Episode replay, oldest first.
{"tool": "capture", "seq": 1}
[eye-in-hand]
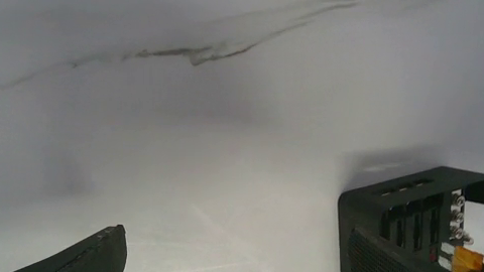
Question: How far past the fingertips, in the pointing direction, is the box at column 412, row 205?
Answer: Approximately 40 millimetres

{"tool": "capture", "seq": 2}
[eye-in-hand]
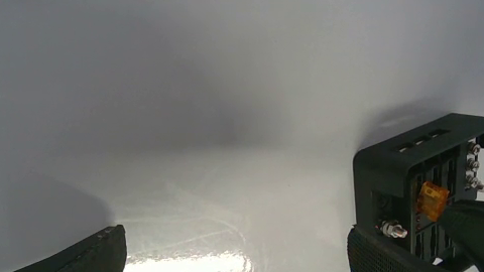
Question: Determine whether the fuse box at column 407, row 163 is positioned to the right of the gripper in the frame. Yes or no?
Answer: Yes

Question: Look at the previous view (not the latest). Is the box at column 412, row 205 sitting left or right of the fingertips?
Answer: Right

